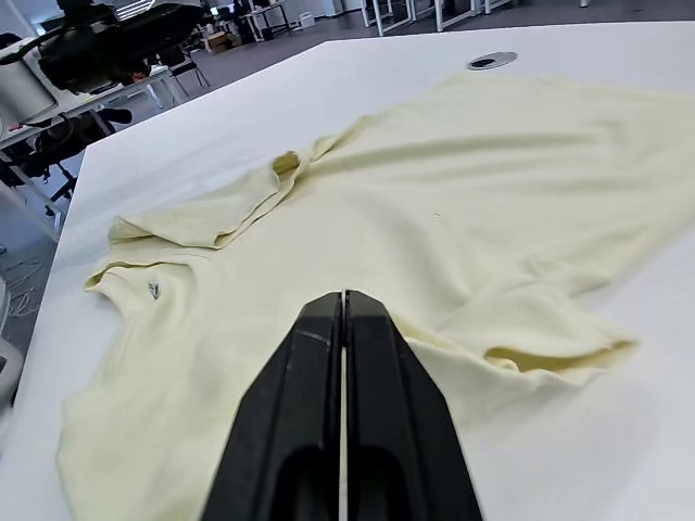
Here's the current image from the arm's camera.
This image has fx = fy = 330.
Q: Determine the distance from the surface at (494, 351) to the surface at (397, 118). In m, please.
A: Approx. 0.316 meters
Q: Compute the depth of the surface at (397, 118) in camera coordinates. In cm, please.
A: Approx. 36.4 centimeters
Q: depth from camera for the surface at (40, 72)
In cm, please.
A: Approx. 25.2 centimeters
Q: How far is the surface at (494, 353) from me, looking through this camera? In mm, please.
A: Approx. 123 millimeters
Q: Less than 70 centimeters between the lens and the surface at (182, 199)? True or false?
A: True
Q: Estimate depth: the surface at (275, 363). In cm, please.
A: Approx. 6.6 centimeters
